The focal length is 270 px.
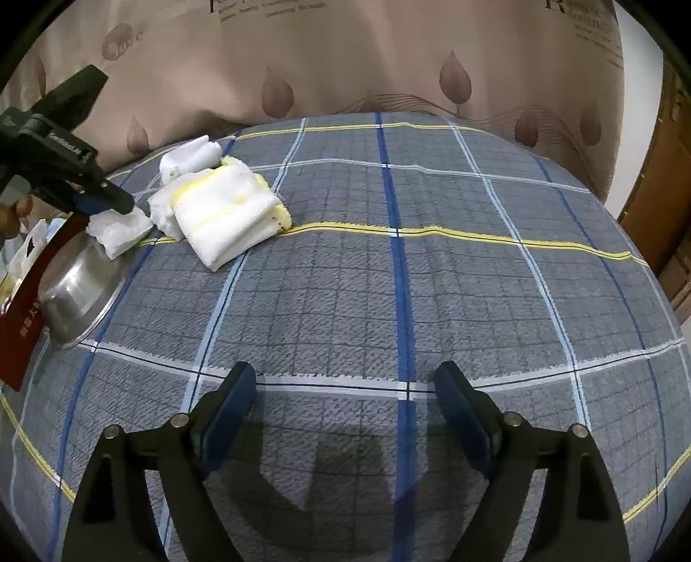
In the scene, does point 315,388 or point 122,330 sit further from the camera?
point 122,330

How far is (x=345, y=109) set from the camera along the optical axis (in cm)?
33.0

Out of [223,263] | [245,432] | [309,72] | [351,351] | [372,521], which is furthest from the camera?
[309,72]

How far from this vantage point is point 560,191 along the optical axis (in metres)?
0.219

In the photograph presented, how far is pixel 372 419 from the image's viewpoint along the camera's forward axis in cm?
10.3

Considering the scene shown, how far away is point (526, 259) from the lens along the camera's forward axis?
16.3cm

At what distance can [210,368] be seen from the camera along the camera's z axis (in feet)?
0.395

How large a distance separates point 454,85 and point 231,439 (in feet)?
1.562

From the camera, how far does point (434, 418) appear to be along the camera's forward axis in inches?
4.01

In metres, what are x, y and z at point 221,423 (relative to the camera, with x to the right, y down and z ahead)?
(-0.039, 0.041, 0.071)

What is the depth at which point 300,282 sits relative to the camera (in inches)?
6.03

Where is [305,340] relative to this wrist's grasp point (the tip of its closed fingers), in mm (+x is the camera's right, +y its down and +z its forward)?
(-20, -13, -1)

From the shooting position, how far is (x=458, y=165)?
0.811ft

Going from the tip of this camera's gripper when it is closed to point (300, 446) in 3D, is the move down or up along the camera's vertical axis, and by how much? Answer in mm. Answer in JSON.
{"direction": "down", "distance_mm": 27}

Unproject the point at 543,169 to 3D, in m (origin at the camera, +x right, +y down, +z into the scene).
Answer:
(0.252, -0.157, 0.240)

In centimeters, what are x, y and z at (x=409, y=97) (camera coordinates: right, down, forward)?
(9.7, -29.2, 31.0)

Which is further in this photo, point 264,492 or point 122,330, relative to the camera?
point 122,330

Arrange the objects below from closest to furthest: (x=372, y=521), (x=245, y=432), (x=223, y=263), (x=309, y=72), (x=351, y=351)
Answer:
(x=372, y=521) < (x=245, y=432) < (x=351, y=351) < (x=223, y=263) < (x=309, y=72)

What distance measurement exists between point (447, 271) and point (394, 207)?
0.240ft

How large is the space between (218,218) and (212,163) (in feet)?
0.522

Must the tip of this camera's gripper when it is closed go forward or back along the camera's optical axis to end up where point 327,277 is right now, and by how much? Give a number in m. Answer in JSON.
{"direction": "forward", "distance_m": 0.025}

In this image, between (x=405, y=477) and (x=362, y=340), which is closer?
(x=405, y=477)

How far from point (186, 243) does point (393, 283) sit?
0.163 meters

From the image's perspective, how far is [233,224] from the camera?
156mm

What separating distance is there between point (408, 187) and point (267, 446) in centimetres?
21.9

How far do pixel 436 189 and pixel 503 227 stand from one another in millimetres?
70

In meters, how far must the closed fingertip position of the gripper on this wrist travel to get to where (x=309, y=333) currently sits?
0.025
